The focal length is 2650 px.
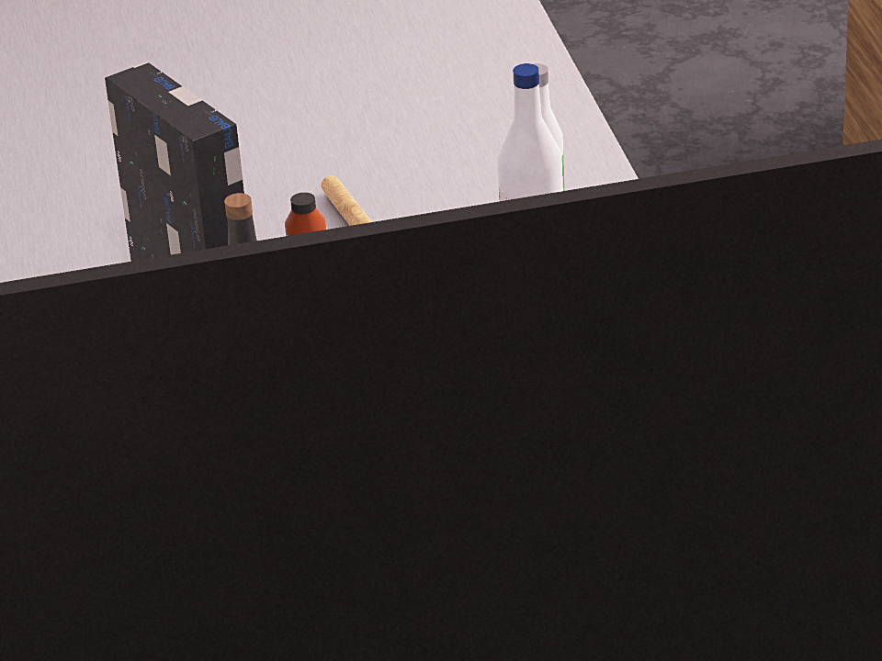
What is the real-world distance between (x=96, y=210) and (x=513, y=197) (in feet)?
2.017

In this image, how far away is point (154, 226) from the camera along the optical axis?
3.159 metres

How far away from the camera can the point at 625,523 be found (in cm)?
253.5

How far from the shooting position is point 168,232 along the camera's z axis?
3132mm

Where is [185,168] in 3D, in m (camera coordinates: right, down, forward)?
(-0.292, -0.185, 3.025)

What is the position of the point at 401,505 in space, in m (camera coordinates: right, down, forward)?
(-0.037, 0.162, 2.464)

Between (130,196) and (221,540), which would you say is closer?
(221,540)

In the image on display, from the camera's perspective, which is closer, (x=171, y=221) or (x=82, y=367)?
(x=82, y=367)

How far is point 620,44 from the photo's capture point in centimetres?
497.3

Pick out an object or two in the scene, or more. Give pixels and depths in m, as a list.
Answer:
- box [171,163]: 3.051 m

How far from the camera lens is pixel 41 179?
11.469 ft

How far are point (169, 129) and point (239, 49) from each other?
0.765 metres

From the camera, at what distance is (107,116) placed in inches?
142.76

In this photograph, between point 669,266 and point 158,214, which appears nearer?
point 669,266

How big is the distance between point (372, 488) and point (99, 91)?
4.562ft

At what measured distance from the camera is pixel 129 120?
10.183 ft

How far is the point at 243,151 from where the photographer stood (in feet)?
11.570

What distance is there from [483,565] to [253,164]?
3.630 feet
